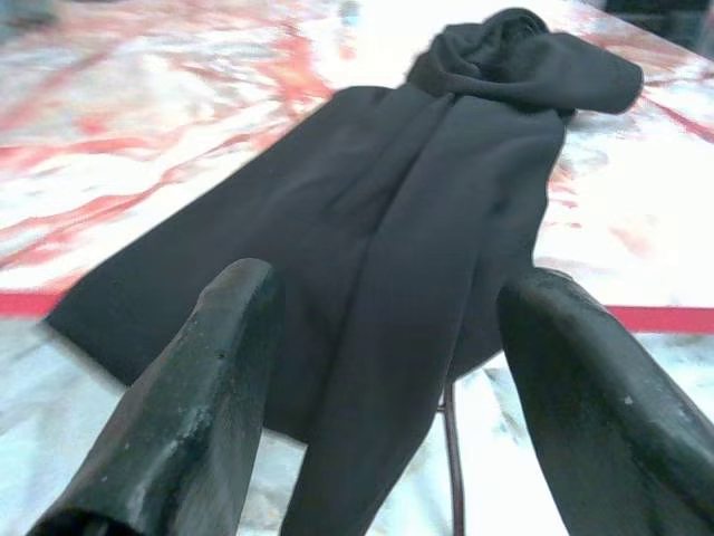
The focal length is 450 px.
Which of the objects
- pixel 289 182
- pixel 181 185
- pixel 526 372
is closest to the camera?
pixel 526 372

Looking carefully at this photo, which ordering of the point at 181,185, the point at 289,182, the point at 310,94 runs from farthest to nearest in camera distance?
the point at 310,94
the point at 181,185
the point at 289,182

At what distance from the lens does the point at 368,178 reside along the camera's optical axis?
0.20 m

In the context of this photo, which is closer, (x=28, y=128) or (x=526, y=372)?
(x=526, y=372)

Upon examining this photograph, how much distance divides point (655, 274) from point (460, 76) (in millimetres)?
161

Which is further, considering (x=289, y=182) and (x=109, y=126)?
(x=109, y=126)

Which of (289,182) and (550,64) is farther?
(550,64)

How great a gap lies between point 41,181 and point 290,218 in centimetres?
16.5

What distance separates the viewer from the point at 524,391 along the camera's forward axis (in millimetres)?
88

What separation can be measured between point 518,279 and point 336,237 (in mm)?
91

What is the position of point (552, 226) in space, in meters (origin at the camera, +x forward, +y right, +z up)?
(0.215, 0.095, 0.022)

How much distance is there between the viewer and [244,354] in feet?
0.23

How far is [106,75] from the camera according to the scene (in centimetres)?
40.2

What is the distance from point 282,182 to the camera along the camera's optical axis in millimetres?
210

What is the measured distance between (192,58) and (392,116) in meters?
0.29

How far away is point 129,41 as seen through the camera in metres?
0.51

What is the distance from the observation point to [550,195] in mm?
238

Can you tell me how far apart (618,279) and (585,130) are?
6.51 inches

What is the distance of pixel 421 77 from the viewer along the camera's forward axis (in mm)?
283

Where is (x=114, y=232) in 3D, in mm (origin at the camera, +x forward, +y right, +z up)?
(208, -112, 18)

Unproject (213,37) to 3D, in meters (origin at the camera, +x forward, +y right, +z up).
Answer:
(0.525, -0.167, 0.276)

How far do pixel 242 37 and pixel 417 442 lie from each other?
524 millimetres

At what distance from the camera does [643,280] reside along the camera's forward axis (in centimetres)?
18.3
